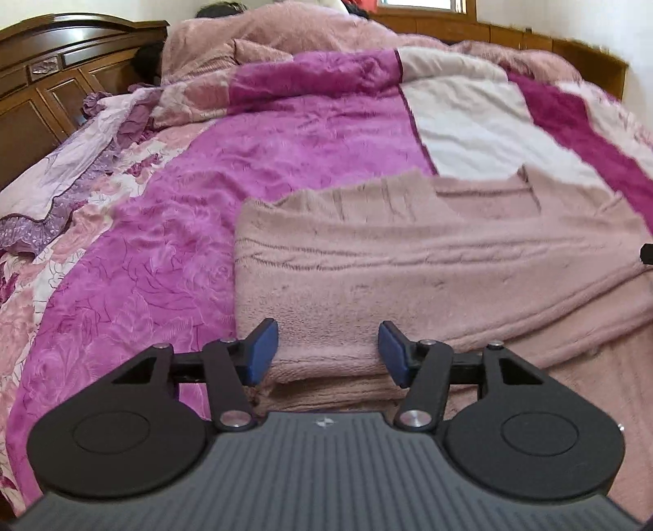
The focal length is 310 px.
### how far away is the magenta floral blanket at (172, 228) from the camera in this shot
Give it in centimeters.
29.2 cm

### Find the real distance, not the image one, between the spot at pixel (335, 163) and the pink knit sweater at (409, 270). Give it in centimeters.
21.9 cm

### Estimate the camera's range to the spot at pixel (272, 95). Give it in centimeters.
59.1 cm

### Identify whichever of the spot at pixel (210, 134) and the pink knit sweater at (409, 270) lies farther from the camera.
the spot at pixel (210, 134)

